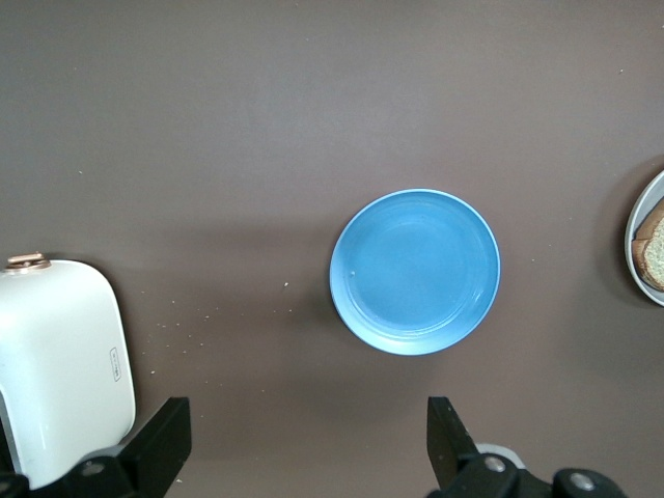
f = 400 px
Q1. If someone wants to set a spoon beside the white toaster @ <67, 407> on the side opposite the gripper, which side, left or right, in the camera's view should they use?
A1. left

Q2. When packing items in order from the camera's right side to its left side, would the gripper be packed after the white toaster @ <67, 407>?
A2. no

